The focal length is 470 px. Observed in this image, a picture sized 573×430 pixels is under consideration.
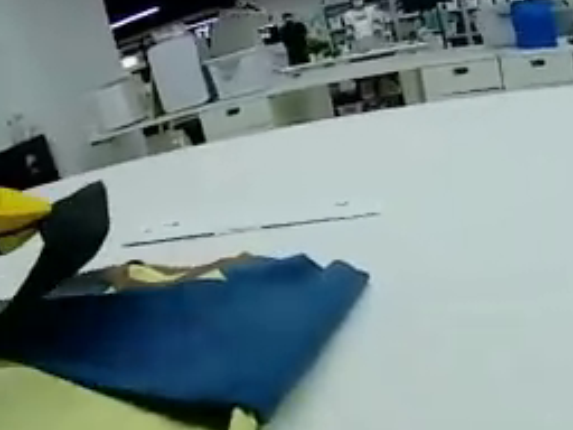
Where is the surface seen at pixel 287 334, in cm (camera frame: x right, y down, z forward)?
(0.1, 6.6, 25.7)

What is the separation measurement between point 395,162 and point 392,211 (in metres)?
0.18

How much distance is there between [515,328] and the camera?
0.23 metres

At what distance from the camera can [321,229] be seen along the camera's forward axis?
433mm

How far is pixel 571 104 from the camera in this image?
2.341ft

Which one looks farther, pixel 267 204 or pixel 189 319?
pixel 267 204

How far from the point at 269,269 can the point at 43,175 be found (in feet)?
8.50

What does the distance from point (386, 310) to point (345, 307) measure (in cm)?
2.5

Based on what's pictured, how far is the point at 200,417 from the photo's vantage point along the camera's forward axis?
0.717ft

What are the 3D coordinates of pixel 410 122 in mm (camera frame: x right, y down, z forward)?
(225, -167, 821)

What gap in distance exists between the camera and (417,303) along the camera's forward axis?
279 millimetres

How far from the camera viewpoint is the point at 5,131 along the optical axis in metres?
2.59

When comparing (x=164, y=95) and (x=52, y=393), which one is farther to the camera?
(x=164, y=95)

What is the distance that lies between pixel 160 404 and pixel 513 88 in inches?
87.48

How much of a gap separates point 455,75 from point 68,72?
2332 mm

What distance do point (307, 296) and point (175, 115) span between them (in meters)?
2.29

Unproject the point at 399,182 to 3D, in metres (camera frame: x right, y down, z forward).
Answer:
(0.125, -0.036, 0.512)

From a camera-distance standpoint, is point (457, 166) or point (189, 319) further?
point (457, 166)

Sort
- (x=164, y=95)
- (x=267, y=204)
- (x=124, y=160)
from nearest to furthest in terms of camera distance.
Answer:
(x=267, y=204), (x=164, y=95), (x=124, y=160)

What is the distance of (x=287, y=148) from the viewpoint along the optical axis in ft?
2.72

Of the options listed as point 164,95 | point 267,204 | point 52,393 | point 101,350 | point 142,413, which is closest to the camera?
point 142,413

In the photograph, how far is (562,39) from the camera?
6.617ft

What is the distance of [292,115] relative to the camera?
256.7cm
